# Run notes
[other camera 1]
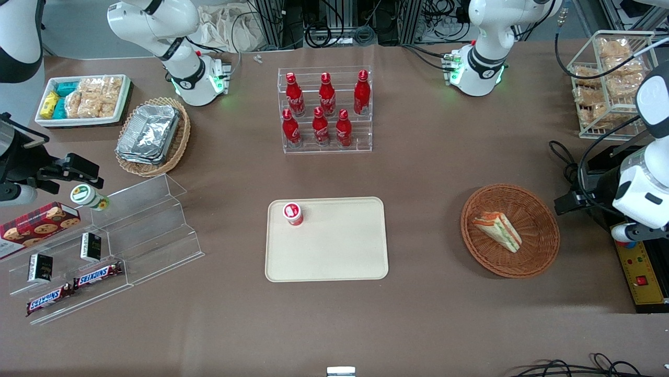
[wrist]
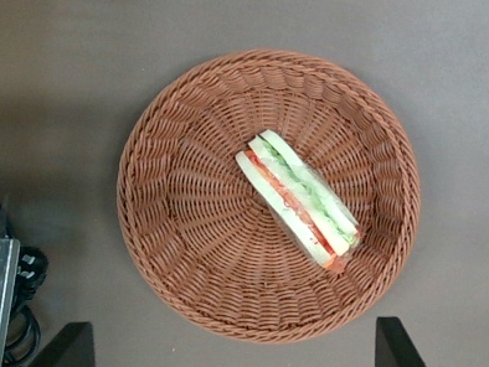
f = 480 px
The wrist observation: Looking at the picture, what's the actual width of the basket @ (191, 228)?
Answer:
Something like 29.2 cm.
